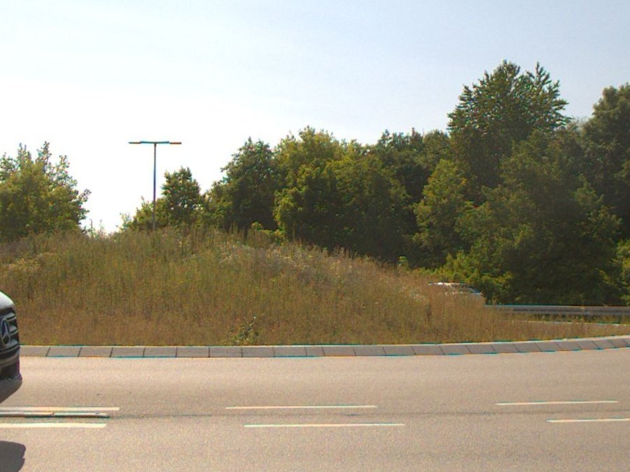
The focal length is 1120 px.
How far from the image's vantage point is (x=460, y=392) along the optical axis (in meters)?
12.9

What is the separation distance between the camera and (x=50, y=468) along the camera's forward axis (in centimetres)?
795

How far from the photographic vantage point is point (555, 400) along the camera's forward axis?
483 inches

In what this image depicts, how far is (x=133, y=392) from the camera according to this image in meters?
12.6

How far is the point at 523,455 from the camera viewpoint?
869 centimetres

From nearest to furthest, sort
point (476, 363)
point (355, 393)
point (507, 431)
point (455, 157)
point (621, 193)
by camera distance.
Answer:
point (507, 431) < point (355, 393) < point (476, 363) < point (621, 193) < point (455, 157)

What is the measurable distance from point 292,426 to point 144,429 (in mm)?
1336

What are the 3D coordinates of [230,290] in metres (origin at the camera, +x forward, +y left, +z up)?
(24.77, 1.87, -1.15)

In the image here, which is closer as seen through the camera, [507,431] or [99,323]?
[507,431]

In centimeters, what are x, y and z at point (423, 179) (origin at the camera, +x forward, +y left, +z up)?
(7194, -698, 346)

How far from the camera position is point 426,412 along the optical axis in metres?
11.2

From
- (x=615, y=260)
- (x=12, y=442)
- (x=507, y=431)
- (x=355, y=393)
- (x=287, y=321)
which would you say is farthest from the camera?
(x=615, y=260)

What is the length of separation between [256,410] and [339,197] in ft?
199

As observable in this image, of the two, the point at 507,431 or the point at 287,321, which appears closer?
the point at 507,431

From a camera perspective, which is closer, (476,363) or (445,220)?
(476,363)

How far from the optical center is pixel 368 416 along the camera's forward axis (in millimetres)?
10878

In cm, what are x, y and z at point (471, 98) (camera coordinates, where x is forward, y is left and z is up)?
(7485, -1049, 873)

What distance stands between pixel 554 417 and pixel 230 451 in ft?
11.9

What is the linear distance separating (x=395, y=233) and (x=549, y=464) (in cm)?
6125

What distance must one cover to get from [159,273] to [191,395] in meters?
14.9

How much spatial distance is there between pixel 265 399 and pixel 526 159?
45847 mm

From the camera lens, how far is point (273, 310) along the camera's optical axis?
78.3ft

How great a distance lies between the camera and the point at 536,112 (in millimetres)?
75334
